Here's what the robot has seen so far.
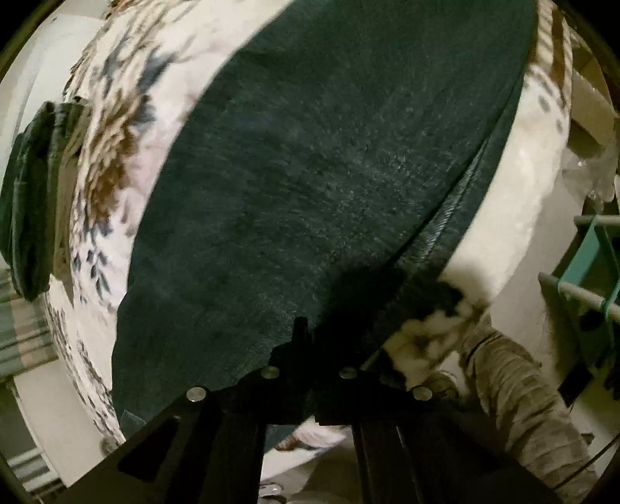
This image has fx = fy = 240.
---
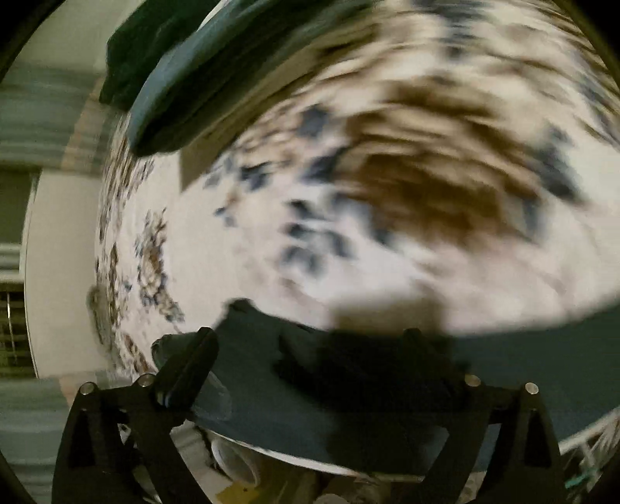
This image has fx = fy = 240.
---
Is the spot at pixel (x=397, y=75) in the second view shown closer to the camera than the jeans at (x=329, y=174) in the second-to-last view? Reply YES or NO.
NO
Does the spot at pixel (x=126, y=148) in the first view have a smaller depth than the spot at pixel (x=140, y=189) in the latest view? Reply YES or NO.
YES
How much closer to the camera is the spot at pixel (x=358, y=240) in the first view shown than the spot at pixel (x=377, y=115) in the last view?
0.047 m
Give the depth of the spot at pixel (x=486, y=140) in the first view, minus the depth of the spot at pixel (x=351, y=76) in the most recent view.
-0.089 m
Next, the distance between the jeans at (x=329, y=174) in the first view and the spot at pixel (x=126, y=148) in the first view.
About 0.195 m
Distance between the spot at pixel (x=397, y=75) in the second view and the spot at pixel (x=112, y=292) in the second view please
About 0.934 m
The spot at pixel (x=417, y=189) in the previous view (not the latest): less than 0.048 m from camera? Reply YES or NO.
NO
